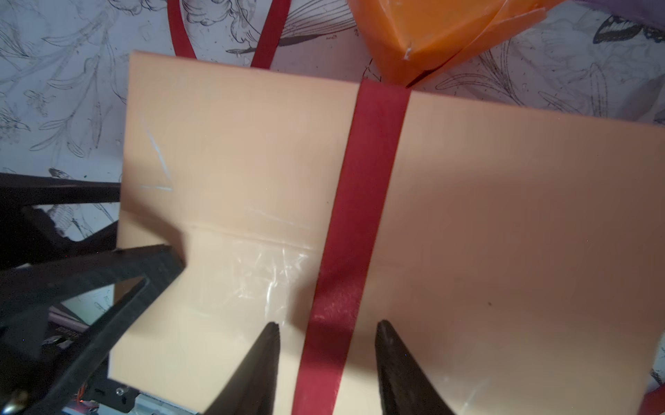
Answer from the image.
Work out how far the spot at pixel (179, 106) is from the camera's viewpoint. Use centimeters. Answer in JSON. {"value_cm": 10.3}
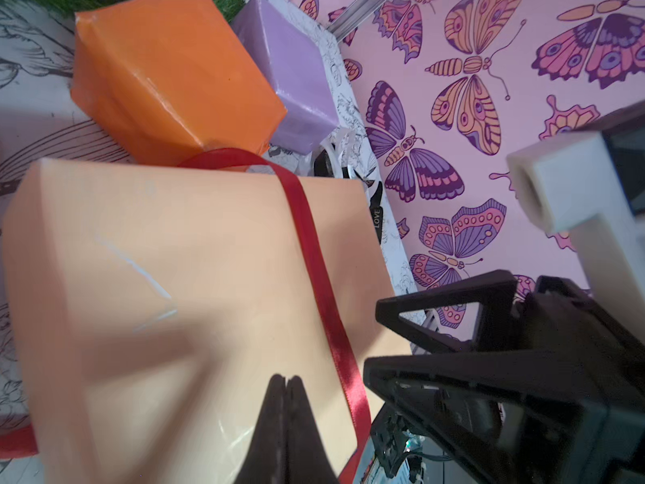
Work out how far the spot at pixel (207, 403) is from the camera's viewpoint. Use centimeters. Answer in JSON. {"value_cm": 9.8}
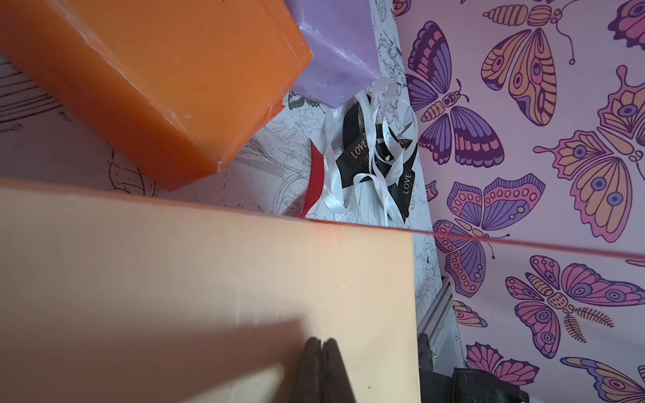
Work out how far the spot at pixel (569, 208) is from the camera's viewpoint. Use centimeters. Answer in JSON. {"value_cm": 49.4}
